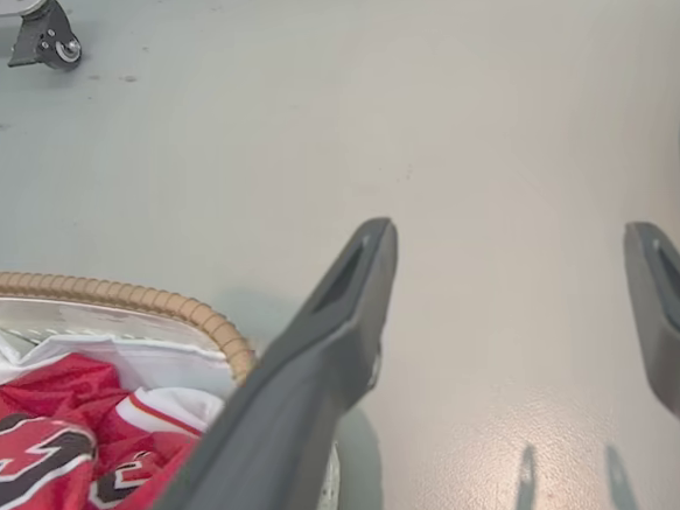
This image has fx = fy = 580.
| measured depth of the point at (677, 274) | 84 mm |
| nearest to cam (the point at (630, 160)|the point at (81, 477)) | The point at (81, 477) |
| d(the point at (677, 274), the point at (630, 160)) | 363 mm |
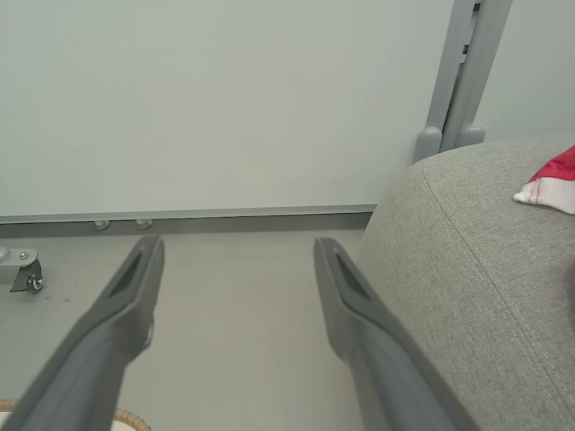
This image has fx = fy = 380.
| measured depth of the point at (488, 408) | 247 mm |
| nearest to cam (the point at (218, 4)|the point at (82, 374)) | The point at (82, 374) |
| d(the point at (488, 408), the point at (273, 44)) | 511 mm |
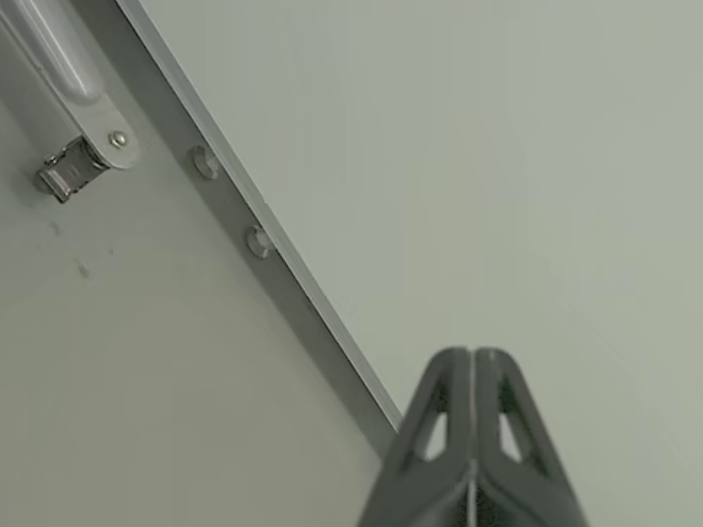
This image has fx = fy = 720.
| measured depth of the point at (321, 161) | 701 mm |
| d(the point at (599, 208), the point at (292, 394)) | 398 mm |
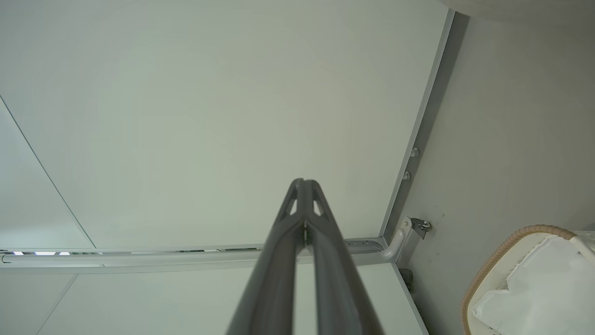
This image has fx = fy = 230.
| measured depth of the point at (307, 87) | 613 mm |
| d(the point at (298, 123), the point at (232, 152)) | 217 mm |
